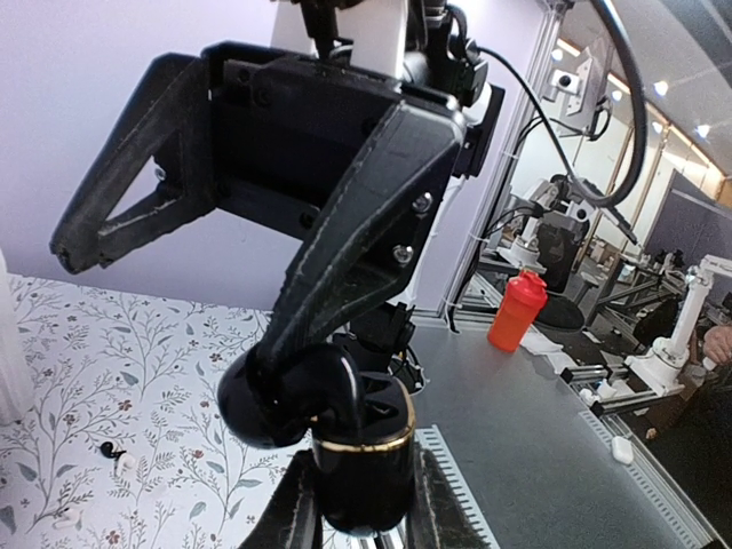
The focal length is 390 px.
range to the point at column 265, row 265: 69.9 centimeters
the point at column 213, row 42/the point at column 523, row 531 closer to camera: the point at column 523, row 531
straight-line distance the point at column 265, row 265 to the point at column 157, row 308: 21.2 centimeters
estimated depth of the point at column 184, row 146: 12.4 centimeters
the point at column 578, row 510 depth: 41.9 centimeters
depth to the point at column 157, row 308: 59.5 centimeters
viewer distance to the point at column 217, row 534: 30.1 centimeters
